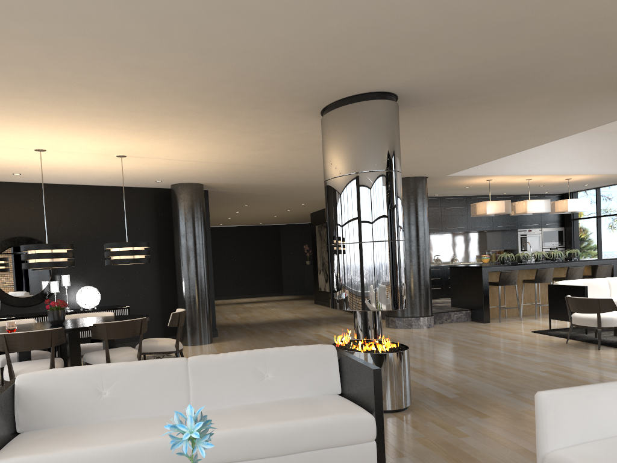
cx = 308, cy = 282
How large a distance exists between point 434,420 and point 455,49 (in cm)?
281

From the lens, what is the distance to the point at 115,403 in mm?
3117

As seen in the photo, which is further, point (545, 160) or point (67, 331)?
point (545, 160)

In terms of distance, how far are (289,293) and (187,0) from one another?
58.4 ft

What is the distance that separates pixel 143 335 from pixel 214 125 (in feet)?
16.2

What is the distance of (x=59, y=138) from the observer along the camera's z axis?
549 cm

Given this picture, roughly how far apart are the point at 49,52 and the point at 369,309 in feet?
9.81

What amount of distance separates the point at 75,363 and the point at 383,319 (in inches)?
271

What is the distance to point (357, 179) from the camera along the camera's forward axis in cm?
455

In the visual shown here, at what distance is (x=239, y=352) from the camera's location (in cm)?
338

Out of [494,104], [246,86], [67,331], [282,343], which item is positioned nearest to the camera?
[246,86]

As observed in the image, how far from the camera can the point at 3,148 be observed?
5765 millimetres

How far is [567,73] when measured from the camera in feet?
13.9

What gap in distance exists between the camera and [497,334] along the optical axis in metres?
8.51

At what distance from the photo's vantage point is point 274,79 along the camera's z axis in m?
4.03

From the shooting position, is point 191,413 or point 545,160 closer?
point 191,413

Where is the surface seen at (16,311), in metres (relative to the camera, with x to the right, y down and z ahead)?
(-4.36, 0.44, 7.94)

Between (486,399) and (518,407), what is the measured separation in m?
0.35

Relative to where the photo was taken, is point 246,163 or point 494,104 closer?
point 494,104

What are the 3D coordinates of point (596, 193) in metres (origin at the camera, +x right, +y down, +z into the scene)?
(7.01, -2.17, 12.93)

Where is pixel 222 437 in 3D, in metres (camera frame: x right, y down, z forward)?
(-0.44, 0.78, 2.70)

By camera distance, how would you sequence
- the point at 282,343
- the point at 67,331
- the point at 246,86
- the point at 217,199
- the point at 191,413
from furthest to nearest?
the point at 217,199 → the point at 282,343 → the point at 67,331 → the point at 246,86 → the point at 191,413

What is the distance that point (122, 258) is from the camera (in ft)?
20.6
